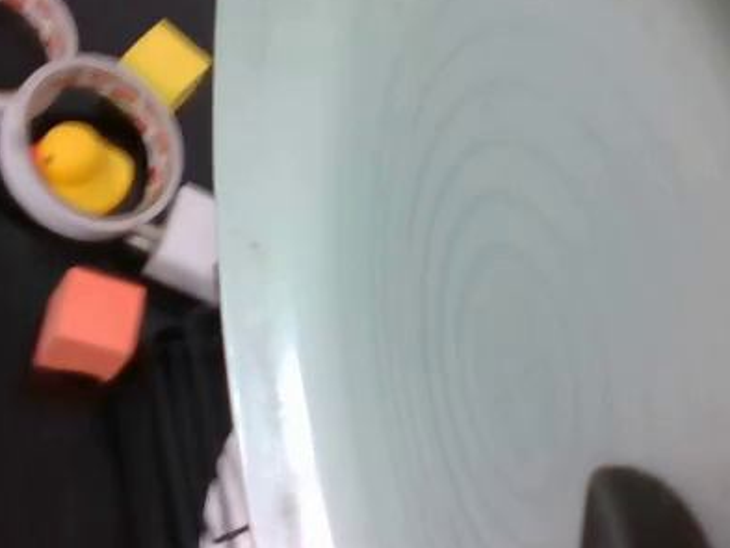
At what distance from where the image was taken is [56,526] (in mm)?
483

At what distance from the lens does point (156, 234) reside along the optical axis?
1.841ft

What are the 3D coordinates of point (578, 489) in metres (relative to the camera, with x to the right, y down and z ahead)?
(0.028, 0.028, 0.150)

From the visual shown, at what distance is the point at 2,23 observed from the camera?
58.5 cm

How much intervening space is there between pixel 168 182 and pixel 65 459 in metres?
0.152

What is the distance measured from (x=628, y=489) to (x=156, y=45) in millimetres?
519

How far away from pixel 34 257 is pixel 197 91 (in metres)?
0.147

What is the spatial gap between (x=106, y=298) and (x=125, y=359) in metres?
0.029

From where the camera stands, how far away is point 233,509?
488 millimetres

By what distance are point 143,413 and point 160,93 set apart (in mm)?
173

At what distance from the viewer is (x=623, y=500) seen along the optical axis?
0.108 meters

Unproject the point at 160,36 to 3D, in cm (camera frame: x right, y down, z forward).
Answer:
(-10.9, -12.7, 59.5)

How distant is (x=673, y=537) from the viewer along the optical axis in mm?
102

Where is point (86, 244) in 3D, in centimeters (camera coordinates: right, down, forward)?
(-13.8, -1.5, 55.1)

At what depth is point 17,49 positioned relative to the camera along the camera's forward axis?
1.911 feet

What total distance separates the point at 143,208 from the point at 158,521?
155 mm

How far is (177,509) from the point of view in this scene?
0.503 meters

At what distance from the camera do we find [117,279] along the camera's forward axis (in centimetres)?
55.1
